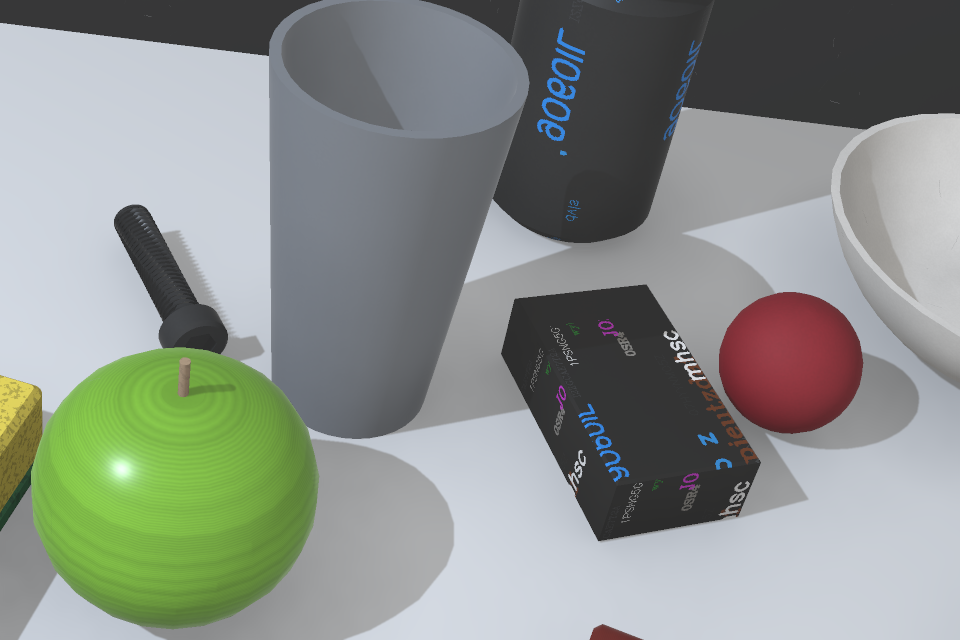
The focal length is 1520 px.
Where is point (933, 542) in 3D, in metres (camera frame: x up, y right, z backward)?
(-0.065, 0.132, -0.445)

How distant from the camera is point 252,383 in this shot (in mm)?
362

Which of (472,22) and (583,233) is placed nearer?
(472,22)

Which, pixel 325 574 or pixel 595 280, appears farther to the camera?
pixel 595 280

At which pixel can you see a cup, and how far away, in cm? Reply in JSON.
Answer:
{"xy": [378, 198], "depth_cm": 37.0}

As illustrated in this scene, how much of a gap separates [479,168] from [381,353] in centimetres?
6.4

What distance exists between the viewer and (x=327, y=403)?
1.398ft

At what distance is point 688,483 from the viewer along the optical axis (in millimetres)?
418

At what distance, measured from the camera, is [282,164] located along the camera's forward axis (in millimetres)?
381

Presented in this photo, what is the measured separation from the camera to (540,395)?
1.470ft

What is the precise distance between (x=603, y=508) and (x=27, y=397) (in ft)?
0.507

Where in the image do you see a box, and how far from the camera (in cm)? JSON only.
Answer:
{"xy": [627, 411], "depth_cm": 42.8}

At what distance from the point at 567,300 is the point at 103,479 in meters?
0.170

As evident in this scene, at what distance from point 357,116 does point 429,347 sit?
6.7cm

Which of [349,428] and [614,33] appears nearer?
[349,428]

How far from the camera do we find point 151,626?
0.360 meters

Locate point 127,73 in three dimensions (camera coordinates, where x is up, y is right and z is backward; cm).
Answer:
(9.0, -12.8, -55.4)

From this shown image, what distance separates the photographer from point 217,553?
13.44 inches

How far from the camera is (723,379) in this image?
459 millimetres
